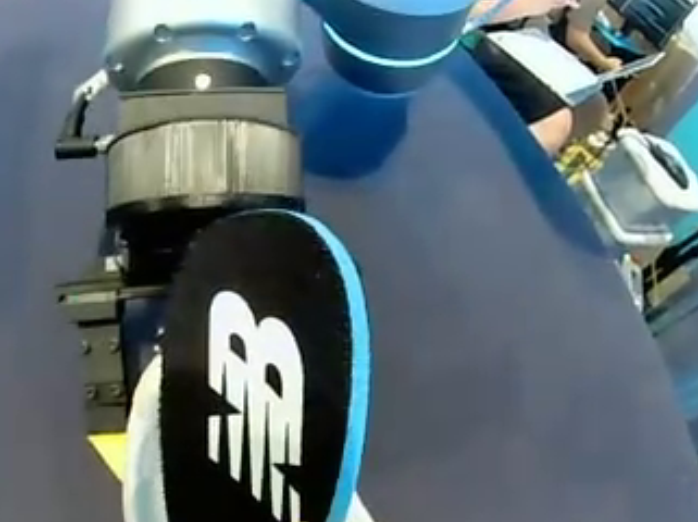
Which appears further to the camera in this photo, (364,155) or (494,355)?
(364,155)

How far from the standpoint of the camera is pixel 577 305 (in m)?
0.361

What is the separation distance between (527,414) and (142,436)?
25.4 centimetres

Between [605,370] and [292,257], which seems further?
[605,370]

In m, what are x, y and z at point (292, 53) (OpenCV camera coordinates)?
(-0.024, -0.098, 0.198)

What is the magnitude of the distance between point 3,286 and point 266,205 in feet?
0.750

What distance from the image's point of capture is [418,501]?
0.779ft

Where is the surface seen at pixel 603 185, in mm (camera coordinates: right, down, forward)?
(907, -306, 1467)

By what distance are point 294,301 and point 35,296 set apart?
8.95 inches

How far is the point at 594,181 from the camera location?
1505 millimetres

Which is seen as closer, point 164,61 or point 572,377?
point 164,61

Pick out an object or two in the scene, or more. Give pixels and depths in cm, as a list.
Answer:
- insole [262, 383]: 10.9 cm

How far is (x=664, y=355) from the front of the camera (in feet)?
2.041

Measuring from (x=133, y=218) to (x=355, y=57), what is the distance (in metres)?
0.218

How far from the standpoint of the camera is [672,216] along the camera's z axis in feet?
4.358

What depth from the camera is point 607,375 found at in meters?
0.330

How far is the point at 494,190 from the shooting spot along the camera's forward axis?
16.08 inches

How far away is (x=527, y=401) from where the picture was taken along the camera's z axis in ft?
0.967
